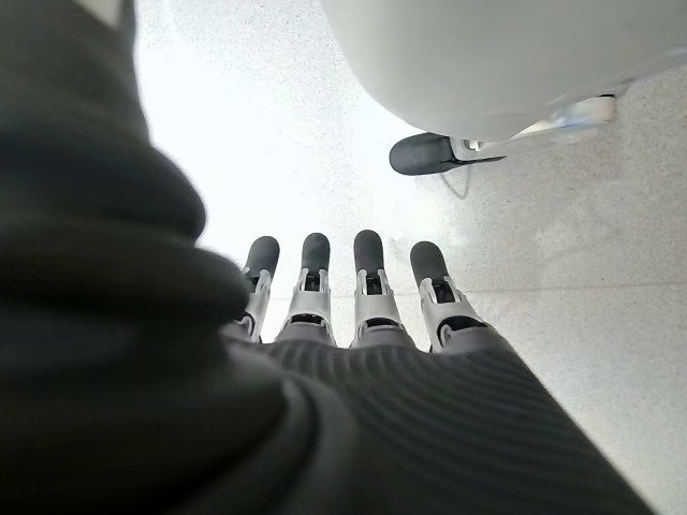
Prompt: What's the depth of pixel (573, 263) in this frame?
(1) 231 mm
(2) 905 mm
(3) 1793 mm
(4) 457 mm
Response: 4

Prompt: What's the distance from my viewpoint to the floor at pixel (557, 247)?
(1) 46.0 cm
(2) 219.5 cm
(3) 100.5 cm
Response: 1

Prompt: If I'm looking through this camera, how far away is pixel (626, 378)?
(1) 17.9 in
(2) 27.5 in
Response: 1

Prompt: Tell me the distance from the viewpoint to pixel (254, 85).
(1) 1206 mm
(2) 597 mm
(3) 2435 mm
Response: 2

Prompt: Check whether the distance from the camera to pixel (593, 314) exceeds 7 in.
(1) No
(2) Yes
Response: 2

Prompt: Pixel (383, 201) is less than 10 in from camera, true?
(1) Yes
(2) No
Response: 2

